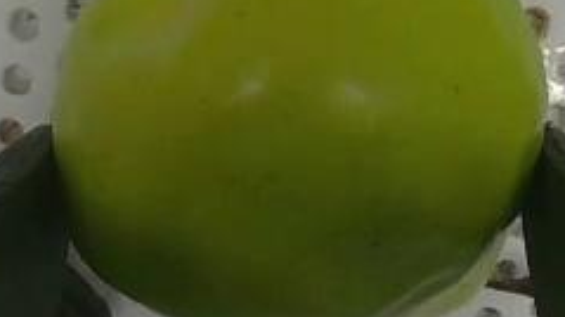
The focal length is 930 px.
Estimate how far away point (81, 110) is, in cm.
12.1
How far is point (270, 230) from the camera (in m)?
0.11
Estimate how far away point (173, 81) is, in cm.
11.2
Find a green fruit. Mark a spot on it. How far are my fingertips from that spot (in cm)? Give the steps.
Where the fingertips would meet: at (299, 149), depth ≈ 14.9 cm
Green fruit: at (299, 102), depth ≈ 10.8 cm
Forward = object depth - fingertip depth = 10.8 - 14.9 = -4.1 cm
Right of the fingertips ≈ 0.0 cm
Down from the fingertips ≈ -1.1 cm
Straight-line distance = sqrt(forward^2 + right^2 + down^2) = sqrt((-4.1)^2 + 0.0^2 + (-1.1)^2) = 4.2 cm
